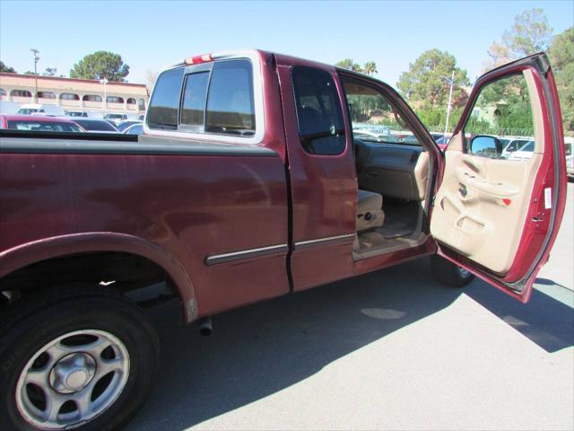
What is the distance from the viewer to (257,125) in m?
2.55

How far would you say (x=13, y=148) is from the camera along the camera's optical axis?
5.30ft

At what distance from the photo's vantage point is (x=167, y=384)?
8.47ft

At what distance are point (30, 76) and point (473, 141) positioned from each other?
217 feet

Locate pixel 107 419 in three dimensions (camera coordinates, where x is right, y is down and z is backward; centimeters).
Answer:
(-92, 104, -206)

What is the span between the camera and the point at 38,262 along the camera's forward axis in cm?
188

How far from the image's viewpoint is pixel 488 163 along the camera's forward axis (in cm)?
311

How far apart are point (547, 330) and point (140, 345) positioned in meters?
3.42

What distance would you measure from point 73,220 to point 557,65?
41.8 m

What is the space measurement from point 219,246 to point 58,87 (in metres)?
65.0

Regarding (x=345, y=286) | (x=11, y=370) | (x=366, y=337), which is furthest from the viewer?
(x=345, y=286)

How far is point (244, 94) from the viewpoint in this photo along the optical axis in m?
2.66

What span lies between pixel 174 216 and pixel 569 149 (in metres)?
18.0

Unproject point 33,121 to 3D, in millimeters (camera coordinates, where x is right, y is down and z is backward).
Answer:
(-5650, -2090, -8977)

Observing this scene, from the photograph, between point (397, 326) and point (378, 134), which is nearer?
point (397, 326)

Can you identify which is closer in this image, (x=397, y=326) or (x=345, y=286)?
(x=397, y=326)

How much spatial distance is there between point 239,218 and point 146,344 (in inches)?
32.6

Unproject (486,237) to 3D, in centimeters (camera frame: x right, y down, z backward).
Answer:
(151, 17, -304)

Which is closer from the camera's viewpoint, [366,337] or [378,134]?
[366,337]

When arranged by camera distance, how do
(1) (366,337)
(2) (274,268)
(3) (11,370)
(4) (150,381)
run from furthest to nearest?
(1) (366,337), (2) (274,268), (4) (150,381), (3) (11,370)

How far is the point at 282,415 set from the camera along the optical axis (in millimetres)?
2369

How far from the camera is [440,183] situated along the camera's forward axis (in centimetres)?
373

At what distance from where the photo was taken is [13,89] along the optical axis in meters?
54.5
